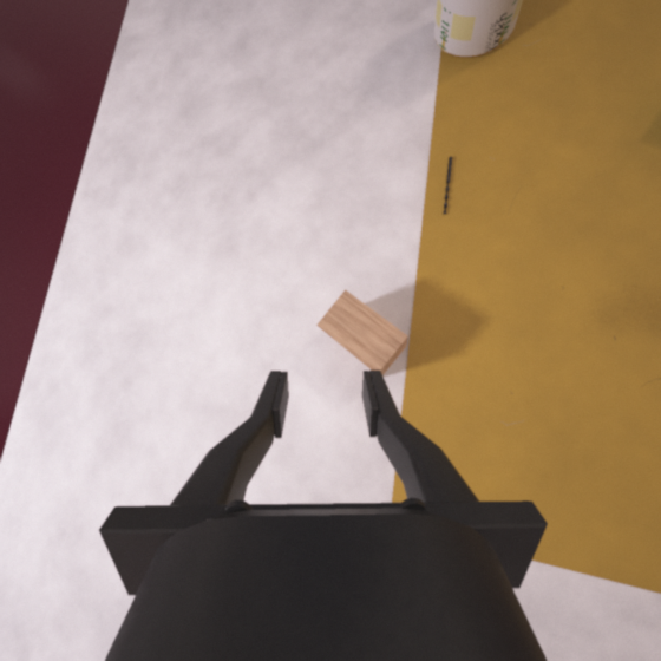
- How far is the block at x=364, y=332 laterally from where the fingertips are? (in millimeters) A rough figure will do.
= 28 right
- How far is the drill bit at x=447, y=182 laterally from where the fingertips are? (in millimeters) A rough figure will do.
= 111 right
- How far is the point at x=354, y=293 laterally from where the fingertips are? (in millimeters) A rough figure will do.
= 27 right
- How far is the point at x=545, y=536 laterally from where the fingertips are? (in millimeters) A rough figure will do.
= 152 right
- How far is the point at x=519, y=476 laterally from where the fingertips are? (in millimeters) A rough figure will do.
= 141 right
